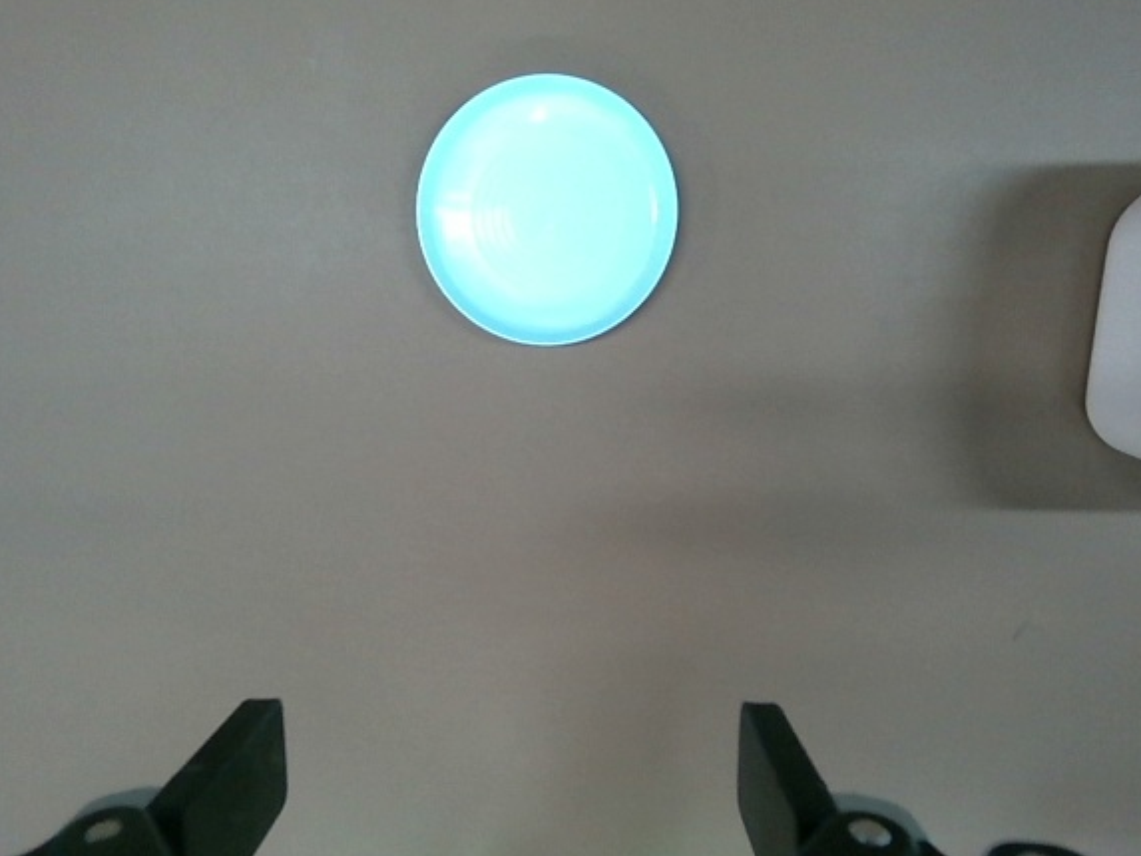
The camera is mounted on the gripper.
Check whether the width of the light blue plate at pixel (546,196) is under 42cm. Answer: yes
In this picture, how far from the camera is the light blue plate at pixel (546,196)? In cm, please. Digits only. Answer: 55.8
